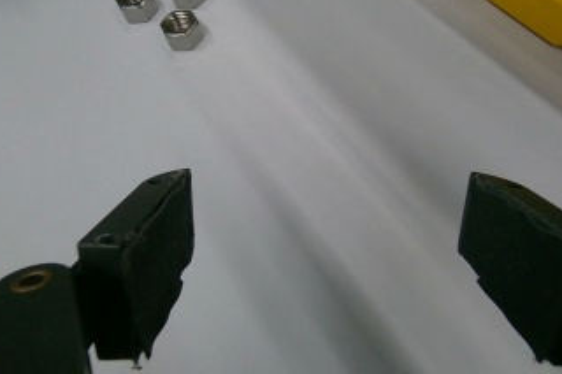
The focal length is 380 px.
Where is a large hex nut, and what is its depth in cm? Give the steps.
Pixel: (181, 27)
Opposite edges: (168, 38), (199, 22)
Size in pixels = sqrt((199 - 168)^2 + (38 - 22)^2) = 35 px
Physical size: about 2.1 cm
Depth = focal length * physical size / size in pixels = 380 * 2.1 / 35 = 22.8 cm
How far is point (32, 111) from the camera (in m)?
0.22
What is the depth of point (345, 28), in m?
0.23
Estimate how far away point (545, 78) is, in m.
0.20
